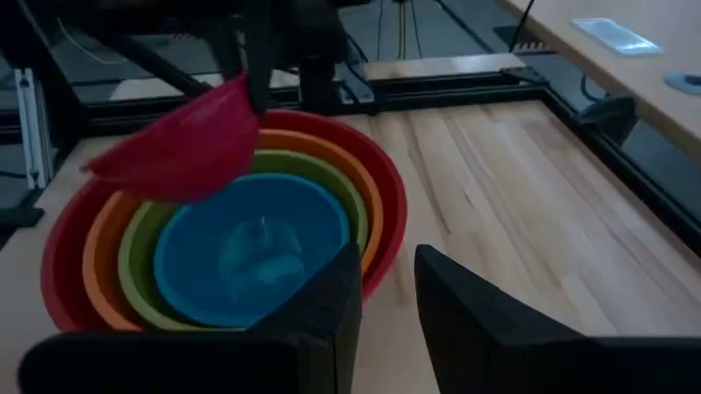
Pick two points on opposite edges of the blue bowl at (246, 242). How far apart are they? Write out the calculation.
Real size ≈ 14.7 cm
Opposite edges: (175, 308), (310, 183)
Size in the image = √((310 - 175)² + (308 - 183)²) = 184 px
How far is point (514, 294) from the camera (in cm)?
32.7
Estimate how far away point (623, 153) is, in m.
0.454
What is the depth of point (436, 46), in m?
2.604
